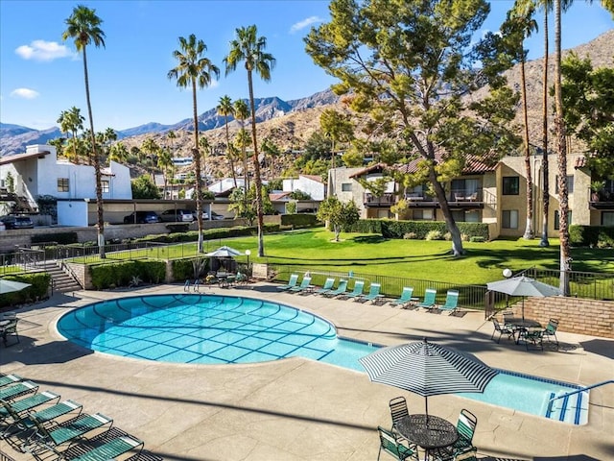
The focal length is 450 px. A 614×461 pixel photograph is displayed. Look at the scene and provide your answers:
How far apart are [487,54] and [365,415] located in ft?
84.7

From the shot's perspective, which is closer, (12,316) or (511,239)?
(12,316)

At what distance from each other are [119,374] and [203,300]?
11454 mm

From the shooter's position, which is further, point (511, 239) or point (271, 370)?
point (511, 239)

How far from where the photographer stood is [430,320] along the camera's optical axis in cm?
1931

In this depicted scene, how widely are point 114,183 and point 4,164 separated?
1153 centimetres

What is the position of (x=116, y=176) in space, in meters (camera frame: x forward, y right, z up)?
(56.12, -23.76, 6.76)

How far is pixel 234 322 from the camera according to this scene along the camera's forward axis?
822 inches

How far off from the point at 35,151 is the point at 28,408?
161ft

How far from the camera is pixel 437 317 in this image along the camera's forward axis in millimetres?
19797

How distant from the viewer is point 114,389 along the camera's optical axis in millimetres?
12211

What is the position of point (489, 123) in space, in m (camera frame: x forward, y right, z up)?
(29.59, 12.02, 7.04)

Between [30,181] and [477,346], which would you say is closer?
[477,346]

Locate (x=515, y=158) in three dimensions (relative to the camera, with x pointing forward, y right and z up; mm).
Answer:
(40438, 18758, 6425)

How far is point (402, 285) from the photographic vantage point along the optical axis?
25094 millimetres

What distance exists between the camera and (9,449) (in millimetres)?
9094

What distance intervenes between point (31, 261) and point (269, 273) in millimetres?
16048

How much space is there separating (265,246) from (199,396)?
3021 cm

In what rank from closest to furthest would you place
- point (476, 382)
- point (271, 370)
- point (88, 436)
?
point (476, 382) → point (88, 436) → point (271, 370)

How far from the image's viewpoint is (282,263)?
3262 centimetres

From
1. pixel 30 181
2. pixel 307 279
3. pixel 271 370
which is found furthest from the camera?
pixel 30 181

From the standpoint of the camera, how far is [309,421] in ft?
33.7

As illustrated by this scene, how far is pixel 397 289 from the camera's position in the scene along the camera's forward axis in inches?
971
